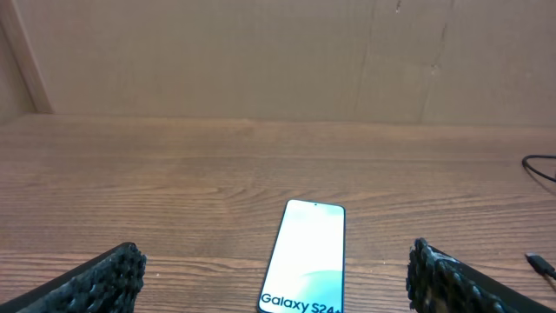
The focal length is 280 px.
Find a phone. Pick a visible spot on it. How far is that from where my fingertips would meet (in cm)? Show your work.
Where the fingertips would meet: at (275, 257), depth ≈ 9.5 cm
Phone: at (301, 289), depth ≈ 25.8 cm
Forward = object depth − fingertip depth = 25.8 − 9.5 = 16.3 cm
Right of the fingertips ≈ 2.2 cm
Down from the fingertips ≈ 8.8 cm
Distance = √(forward² + right² + down²) = √(16.3² + 2.2² + 8.8²) = 18.7 cm
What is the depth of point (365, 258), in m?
0.301
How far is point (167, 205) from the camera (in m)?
0.369
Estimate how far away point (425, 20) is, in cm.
52.7
